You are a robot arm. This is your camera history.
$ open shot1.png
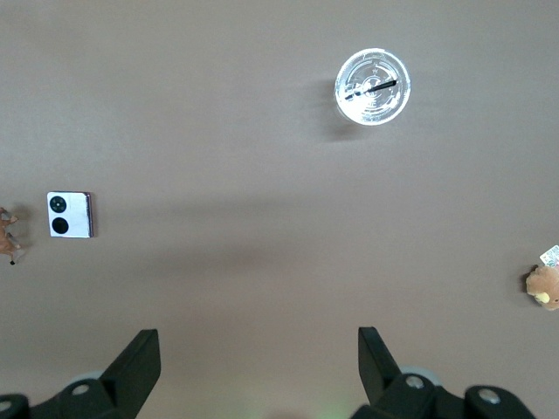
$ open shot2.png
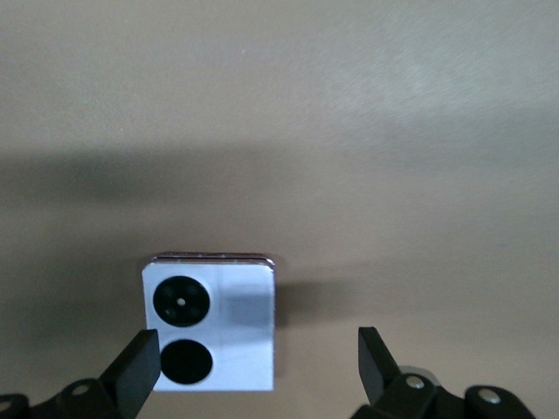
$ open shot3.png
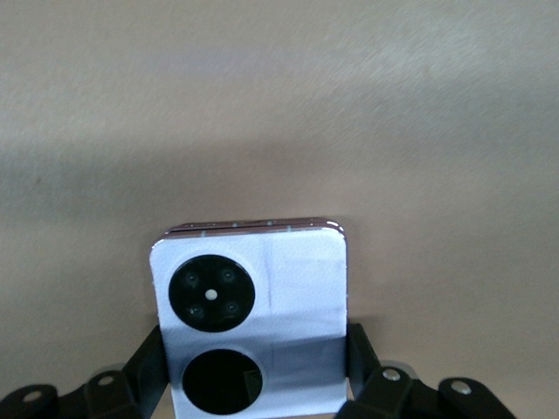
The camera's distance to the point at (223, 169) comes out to 12.7 centimeters.
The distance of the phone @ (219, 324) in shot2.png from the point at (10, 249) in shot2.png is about 12.8 centimeters.
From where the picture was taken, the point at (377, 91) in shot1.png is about 44.1 centimeters away.
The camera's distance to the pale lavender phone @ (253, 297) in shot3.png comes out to 12.2 centimeters.
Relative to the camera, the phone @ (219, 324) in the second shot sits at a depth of 18.6 centimeters.
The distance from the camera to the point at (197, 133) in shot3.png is 12.3 centimeters.
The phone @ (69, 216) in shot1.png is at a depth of 61.4 centimeters.
